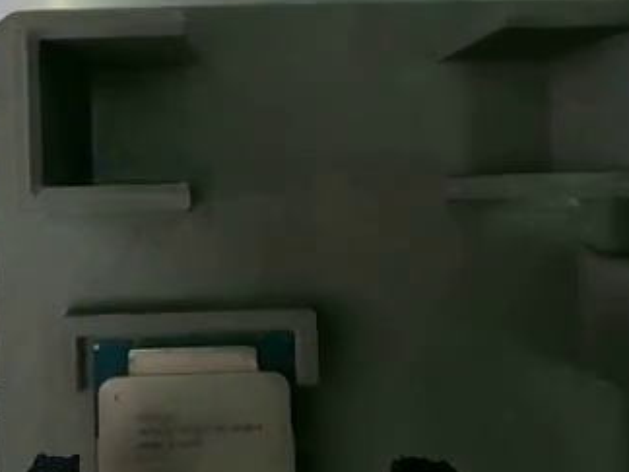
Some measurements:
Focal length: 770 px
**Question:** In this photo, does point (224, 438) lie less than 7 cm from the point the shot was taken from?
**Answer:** no

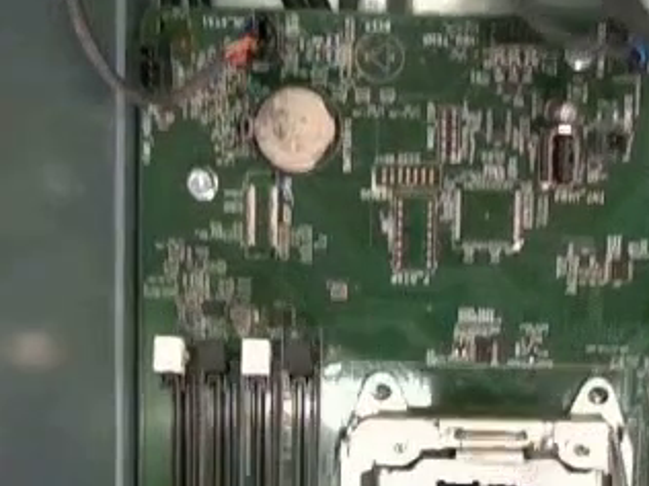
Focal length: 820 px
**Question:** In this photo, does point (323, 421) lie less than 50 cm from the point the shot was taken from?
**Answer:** yes

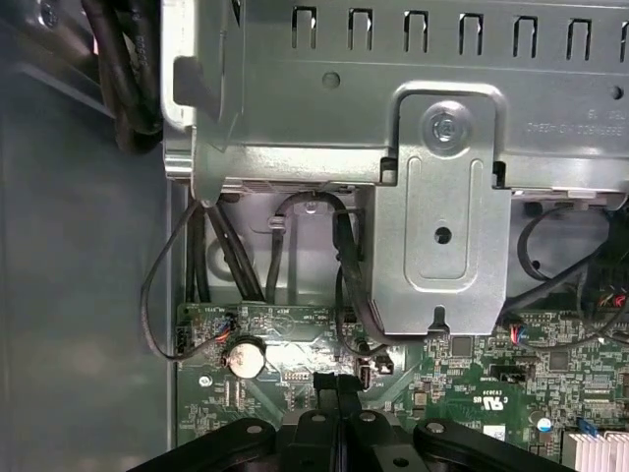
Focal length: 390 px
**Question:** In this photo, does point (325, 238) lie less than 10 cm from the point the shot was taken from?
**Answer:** no

